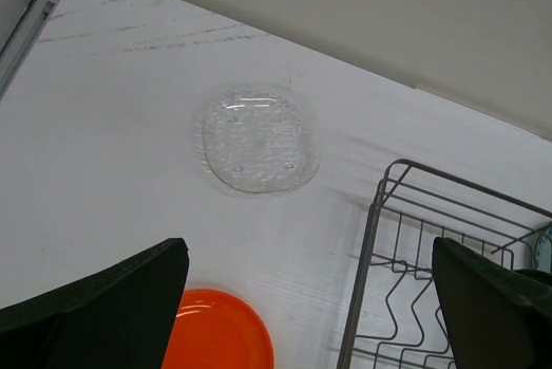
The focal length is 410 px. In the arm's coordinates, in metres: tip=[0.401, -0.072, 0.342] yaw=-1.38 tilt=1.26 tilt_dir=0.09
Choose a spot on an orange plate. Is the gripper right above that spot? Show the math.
Orange plate: at (209, 367)
Where the gripper would land: (229, 318)
Error right in the image ≈ -0.016 m
Error up in the image ≈ -0.048 m
Image right, in the arm's axes = (cos(yaw), sin(yaw)) = (cos(-1.38), sin(-1.38)) = (0.190, -0.982)
Image up, in the arm's axes = (-sin(yaw), cos(yaw)) = (0.982, 0.190)
Move = error right × image right + error up × image up = -0.016 × (0.190, -0.982) + (-0.048) × (0.982, 0.190) = (-0.050, 0.007) m
Target = tip + move = (0.401, -0.072) + (-0.050, 0.007) = (0.351, -0.065) m
Distance to move = √((-0.050)² + 0.007²) = 0.050 m
Lined up (within 0.02 m)? 0.050 ≥ 0.02, so no
